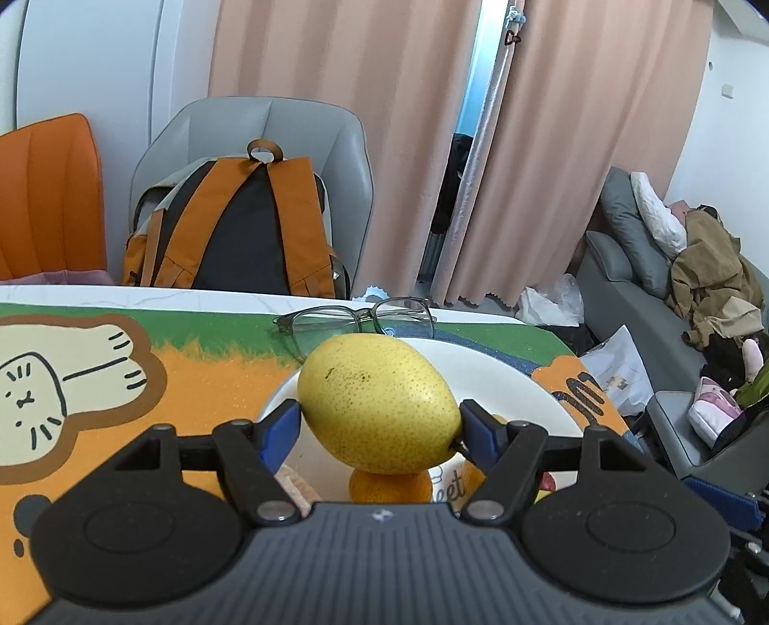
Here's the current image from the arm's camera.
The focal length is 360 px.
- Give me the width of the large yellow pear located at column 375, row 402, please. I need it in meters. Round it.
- 0.06 meters
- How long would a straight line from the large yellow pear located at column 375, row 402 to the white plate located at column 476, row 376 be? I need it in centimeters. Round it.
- 14 centimeters
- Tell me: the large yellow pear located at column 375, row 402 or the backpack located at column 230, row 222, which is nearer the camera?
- the large yellow pear
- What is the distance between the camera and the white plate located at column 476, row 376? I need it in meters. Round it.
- 0.24 meters
